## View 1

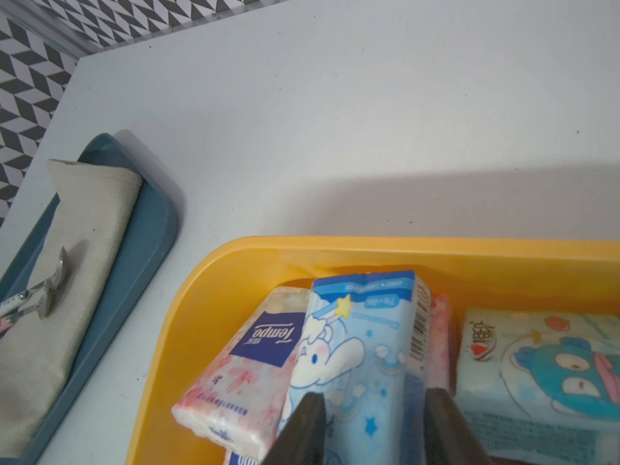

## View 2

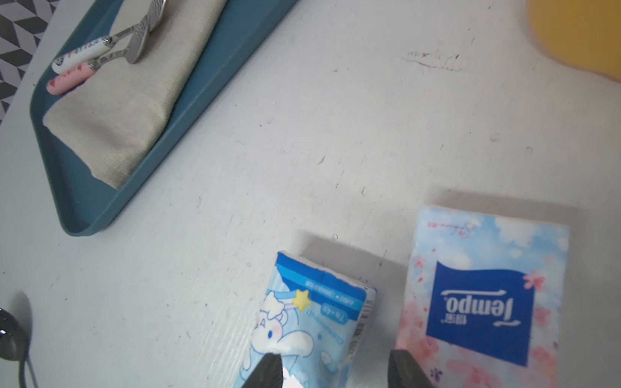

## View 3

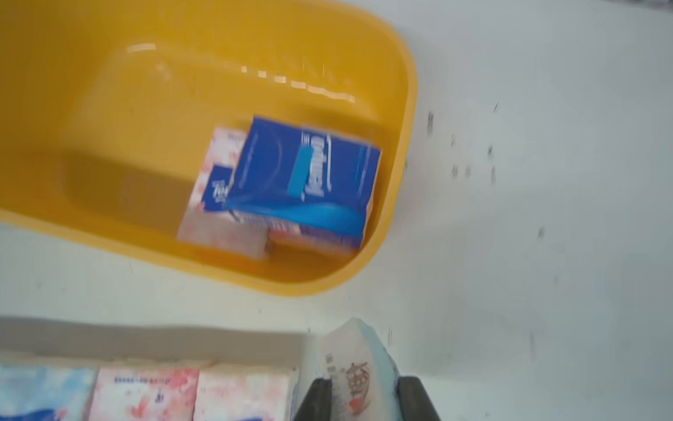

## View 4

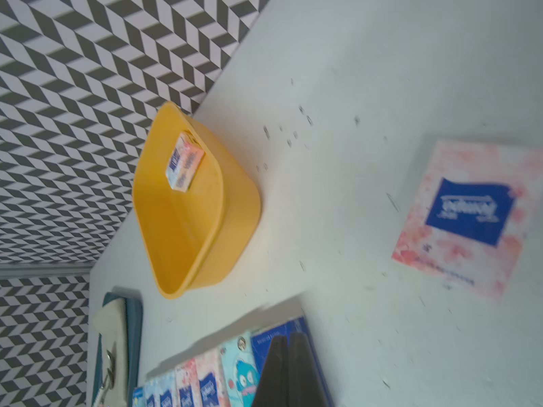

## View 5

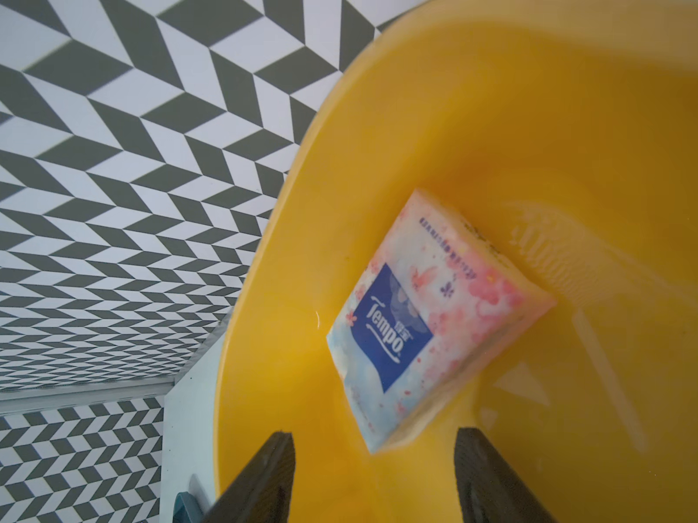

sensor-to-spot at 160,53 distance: 112 millimetres
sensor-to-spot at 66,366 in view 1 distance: 289 millimetres
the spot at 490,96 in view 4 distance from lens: 148 millimetres
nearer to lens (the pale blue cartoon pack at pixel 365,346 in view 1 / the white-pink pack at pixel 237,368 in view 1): the pale blue cartoon pack
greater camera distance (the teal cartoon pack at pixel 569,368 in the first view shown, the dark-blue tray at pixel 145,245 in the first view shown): the dark-blue tray
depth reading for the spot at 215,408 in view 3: 157 millimetres
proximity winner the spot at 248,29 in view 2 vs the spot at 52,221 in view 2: the spot at 248,29 in view 2
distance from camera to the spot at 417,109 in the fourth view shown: 173 millimetres
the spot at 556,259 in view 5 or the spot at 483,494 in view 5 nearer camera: the spot at 483,494 in view 5
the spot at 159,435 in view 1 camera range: 142 millimetres
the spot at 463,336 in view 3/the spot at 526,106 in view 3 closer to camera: the spot at 463,336 in view 3
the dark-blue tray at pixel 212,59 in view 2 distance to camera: 222 millimetres
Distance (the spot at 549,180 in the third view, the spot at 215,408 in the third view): 278 millimetres
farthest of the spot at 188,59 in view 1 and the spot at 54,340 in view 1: the spot at 188,59 in view 1
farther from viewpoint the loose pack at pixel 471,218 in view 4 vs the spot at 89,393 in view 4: the spot at 89,393 in view 4
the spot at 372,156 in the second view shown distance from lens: 151 millimetres
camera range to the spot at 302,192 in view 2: 162 millimetres
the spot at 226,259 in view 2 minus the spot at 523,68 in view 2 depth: 36 millimetres
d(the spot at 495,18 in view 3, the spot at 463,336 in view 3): 276 millimetres
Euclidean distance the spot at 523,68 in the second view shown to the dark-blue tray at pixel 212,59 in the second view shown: 216 millimetres
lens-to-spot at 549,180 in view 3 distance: 237 millimetres
